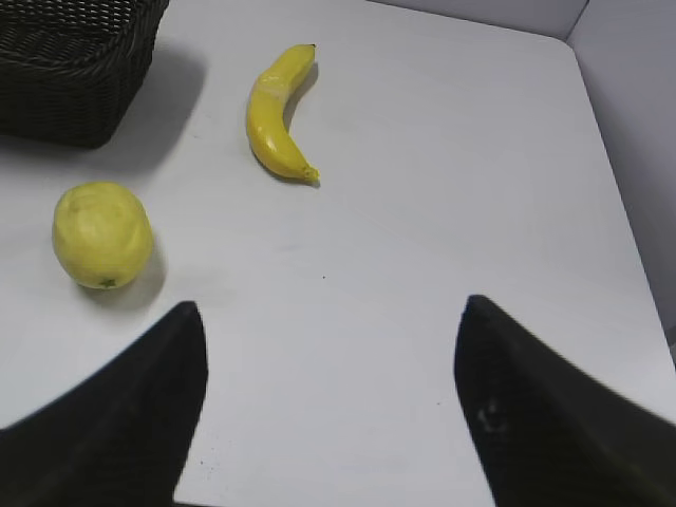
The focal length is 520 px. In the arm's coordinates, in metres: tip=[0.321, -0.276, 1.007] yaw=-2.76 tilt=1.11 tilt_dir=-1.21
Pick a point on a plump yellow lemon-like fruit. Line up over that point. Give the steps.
Plump yellow lemon-like fruit: pixel (102, 233)
Going straight down, the gripper lands: below the image
Offset right in the image ≈ -0.146 m
Offset up in the image ≈ 0.168 m
Image right, in the arm's axes = (cos(yaw), sin(yaw)) = (cos(-2.76), sin(-2.76)) = (-0.928, -0.372)
Image up, in the arm's axes = (-sin(yaw), cos(yaw)) = (0.372, -0.928)
Move = offset right × image right + offset up × image up = -0.146 × (-0.928, -0.372) + 0.168 × (0.372, -0.928) = (0.198, -0.102) m
New position = tip + move = (0.321, -0.276) + (0.198, -0.102) = (0.519, -0.378) m
Distance to move = √(0.198² + (-0.102)²) = 0.223 m
Lined up before moving (within 0.02 m)? 0.223 ≥ 0.02, so no
